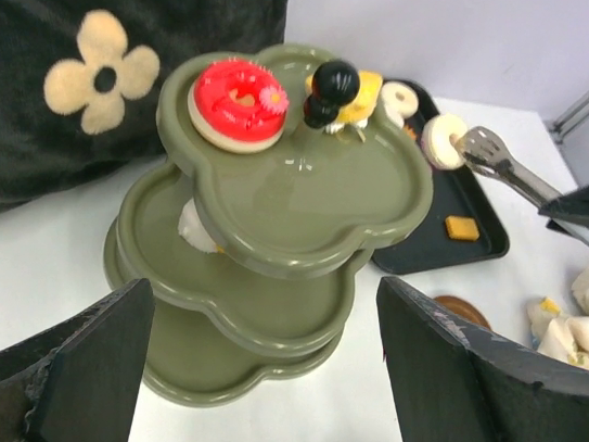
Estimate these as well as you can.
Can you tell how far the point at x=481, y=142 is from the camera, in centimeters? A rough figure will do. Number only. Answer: 56
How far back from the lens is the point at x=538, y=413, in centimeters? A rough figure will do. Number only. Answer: 6
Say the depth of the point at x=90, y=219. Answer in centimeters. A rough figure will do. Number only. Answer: 52
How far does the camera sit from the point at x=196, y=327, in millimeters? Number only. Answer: 491
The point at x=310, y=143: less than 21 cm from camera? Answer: no
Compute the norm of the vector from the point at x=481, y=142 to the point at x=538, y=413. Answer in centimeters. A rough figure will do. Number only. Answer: 55
